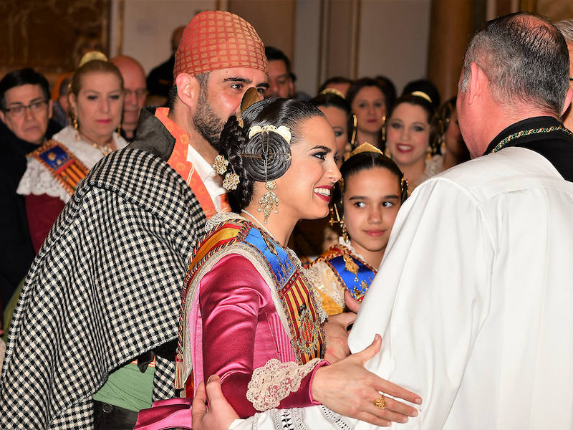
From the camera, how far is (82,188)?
2399 millimetres

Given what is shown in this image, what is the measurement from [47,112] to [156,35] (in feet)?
11.8

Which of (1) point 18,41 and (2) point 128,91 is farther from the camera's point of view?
(1) point 18,41

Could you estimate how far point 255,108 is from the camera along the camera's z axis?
218 cm

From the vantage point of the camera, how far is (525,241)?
5.30 feet

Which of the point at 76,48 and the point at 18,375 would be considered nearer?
the point at 18,375

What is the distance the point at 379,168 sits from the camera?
3.42 meters

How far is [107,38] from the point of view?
813 cm

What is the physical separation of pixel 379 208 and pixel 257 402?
1.86m

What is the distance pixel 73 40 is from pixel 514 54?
7.07m

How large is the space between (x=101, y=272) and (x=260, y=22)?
23.1ft

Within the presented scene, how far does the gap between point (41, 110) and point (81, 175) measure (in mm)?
912

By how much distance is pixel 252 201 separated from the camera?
86.1 inches

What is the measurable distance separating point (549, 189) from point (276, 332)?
2.52 feet

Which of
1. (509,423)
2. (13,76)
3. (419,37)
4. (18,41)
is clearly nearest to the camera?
(509,423)

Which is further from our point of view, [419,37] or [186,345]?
[419,37]

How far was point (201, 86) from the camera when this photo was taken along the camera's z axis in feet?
9.25

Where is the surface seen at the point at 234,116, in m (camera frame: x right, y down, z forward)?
(-0.15, -0.29, 2.21)

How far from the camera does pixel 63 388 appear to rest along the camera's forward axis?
2.31 m

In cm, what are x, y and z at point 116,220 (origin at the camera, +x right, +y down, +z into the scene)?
(-53, 2, 233)

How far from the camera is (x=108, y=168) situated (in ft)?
7.97

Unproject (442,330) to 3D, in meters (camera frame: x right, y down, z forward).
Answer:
(0.32, 0.24, 1.55)

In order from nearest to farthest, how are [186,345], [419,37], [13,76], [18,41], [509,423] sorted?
[509,423] < [186,345] < [13,76] < [18,41] < [419,37]
